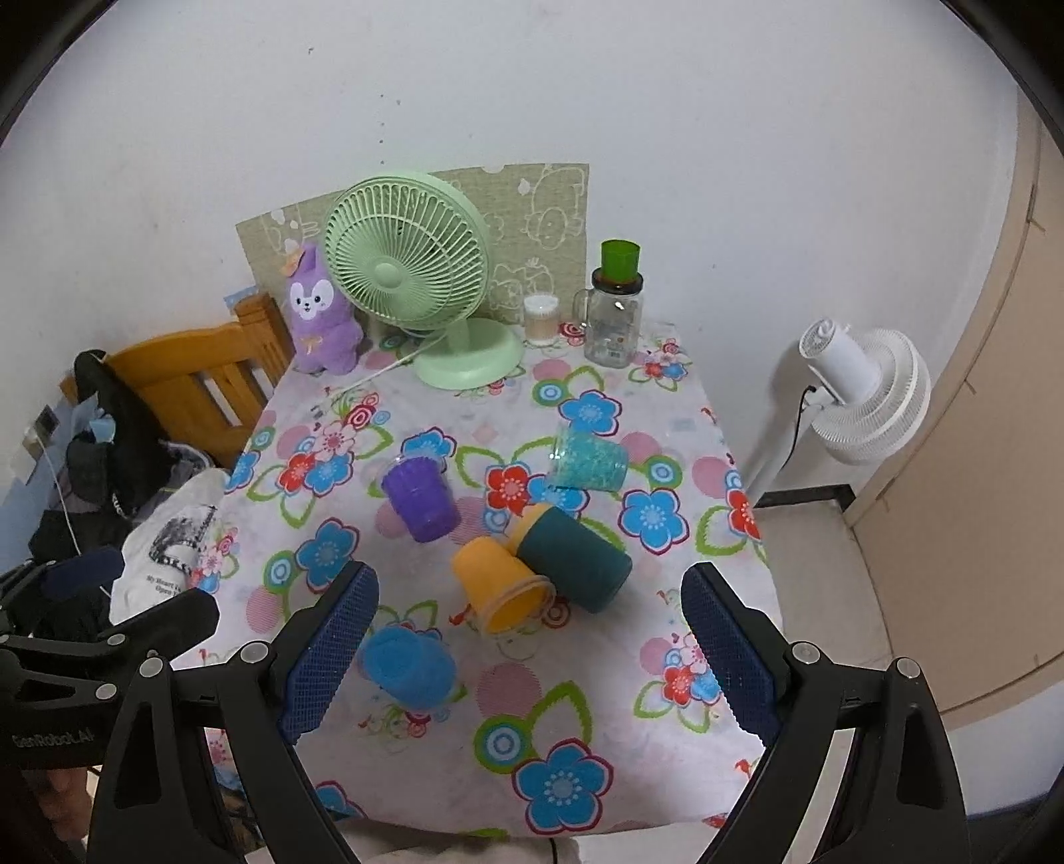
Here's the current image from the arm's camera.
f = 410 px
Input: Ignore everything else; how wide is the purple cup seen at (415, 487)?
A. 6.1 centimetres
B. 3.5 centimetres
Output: A
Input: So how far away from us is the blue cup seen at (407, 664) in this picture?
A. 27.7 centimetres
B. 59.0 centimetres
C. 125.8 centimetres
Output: A
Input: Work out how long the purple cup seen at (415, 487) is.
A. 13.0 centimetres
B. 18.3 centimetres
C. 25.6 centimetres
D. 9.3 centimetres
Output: D
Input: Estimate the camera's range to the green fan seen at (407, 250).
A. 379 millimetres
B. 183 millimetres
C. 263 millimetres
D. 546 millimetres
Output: A
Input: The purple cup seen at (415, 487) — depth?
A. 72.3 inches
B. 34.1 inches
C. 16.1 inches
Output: C
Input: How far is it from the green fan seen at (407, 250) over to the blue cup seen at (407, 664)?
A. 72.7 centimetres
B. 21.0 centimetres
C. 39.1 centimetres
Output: C
